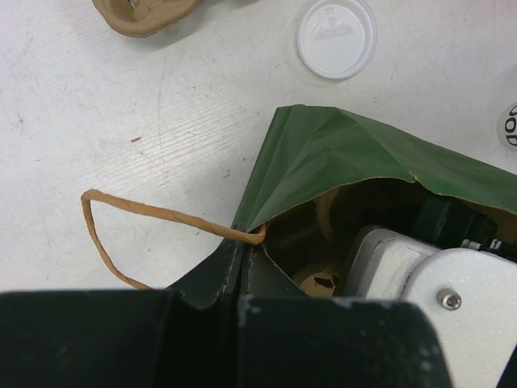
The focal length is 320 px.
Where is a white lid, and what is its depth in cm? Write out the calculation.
Pixel: (338, 30)
Edge pixels: (298, 39), (376, 39)
Size in the image = 376 - 298 = 78 px
Physical size ~ 9.5 cm
Depth = focal length * physical size / size in the image = 320 * 9.5 / 78 = 39.0 cm
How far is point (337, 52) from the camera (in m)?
0.37
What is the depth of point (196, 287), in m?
0.08
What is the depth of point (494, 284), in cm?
8.1
